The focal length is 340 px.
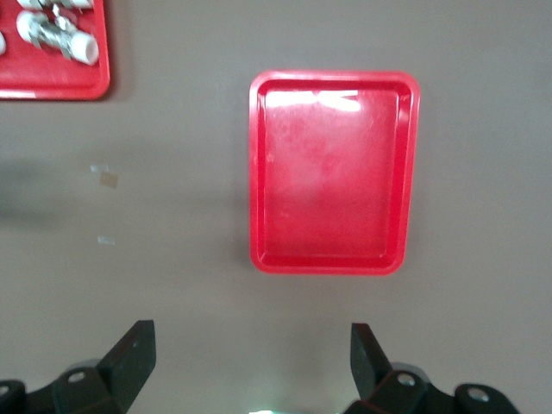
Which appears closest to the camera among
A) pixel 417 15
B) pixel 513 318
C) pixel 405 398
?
pixel 405 398

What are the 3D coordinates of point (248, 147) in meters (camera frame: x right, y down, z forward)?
(-0.049, -0.103, 0.561)

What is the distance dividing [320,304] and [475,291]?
28.5 cm

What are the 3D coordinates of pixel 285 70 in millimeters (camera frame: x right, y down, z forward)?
(12, -221, 533)

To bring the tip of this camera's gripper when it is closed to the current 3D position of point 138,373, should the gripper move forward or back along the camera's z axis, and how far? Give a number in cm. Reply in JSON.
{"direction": "back", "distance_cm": 3.1}

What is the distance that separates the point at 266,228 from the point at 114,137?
11.87 inches

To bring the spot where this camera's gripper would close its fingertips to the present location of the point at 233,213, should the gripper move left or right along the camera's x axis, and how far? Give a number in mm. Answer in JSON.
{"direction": "left", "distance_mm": 68}

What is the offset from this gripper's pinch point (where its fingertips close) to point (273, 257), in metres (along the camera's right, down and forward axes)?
(0.003, 0.027, 0.431)

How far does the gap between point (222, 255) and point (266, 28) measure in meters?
0.39

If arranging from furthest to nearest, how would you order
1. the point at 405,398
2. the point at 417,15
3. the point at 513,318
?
the point at 513,318, the point at 417,15, the point at 405,398

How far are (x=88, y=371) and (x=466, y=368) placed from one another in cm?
72.8

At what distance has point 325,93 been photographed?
1.762ft

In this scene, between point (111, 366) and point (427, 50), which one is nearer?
point (111, 366)

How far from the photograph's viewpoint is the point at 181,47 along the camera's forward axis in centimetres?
52.9

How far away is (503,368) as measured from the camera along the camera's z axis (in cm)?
63.8

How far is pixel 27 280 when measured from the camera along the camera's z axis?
62.5 cm

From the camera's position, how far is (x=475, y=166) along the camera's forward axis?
0.56 meters

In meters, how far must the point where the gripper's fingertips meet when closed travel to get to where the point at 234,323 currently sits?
0.50

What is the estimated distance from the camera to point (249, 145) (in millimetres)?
532

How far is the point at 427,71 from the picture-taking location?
1.728 feet

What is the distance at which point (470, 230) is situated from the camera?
1.908ft

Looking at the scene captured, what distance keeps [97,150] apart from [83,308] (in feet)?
1.00

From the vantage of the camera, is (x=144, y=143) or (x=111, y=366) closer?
(x=111, y=366)

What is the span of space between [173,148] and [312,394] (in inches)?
21.36

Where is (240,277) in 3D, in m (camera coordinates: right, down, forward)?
(-0.070, 0.126, 0.613)

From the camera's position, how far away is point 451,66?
0.53 m

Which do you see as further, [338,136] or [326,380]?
[326,380]
